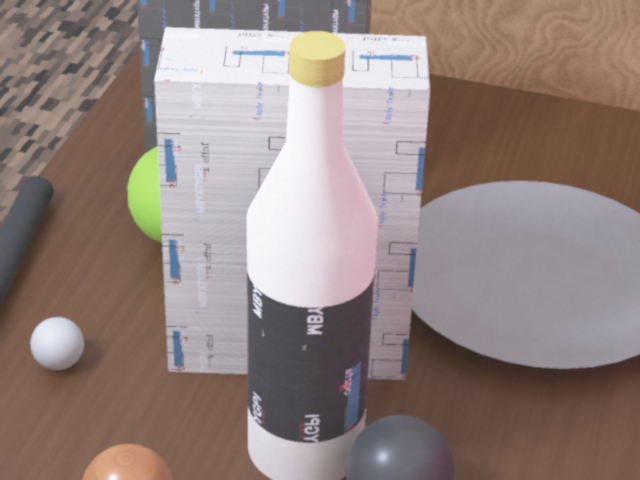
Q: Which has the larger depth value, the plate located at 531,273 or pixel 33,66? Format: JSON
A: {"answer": "pixel 33,66"}
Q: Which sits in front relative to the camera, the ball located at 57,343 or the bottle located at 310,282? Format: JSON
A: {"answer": "bottle"}
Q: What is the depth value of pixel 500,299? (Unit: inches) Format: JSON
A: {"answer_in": 43.1}
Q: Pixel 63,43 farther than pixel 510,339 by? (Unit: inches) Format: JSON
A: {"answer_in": 64.1}
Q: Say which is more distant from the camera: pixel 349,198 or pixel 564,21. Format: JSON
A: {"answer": "pixel 564,21"}
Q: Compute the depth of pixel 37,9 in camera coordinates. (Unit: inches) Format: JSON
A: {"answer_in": 109.3}
